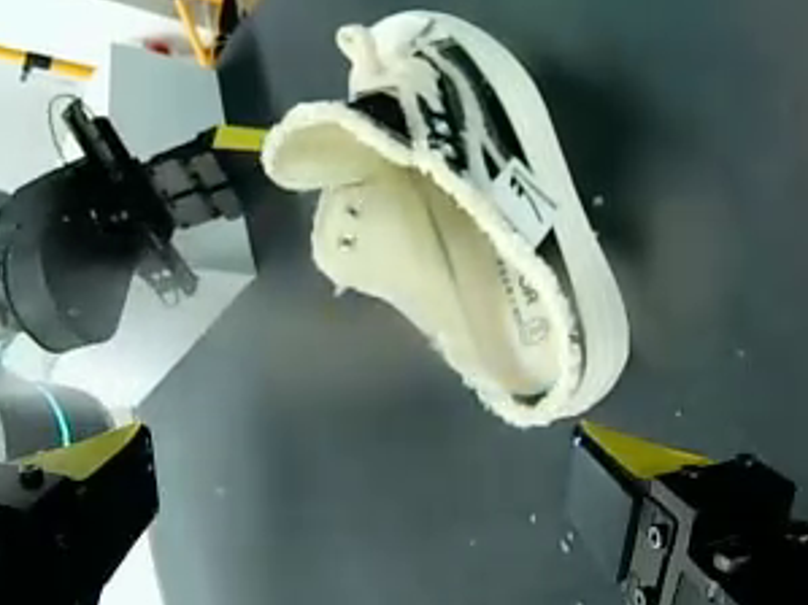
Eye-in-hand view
The shoe is at a depth of twenty-six centimetres.
In reality, the shoe is thirteen centimetres wide.
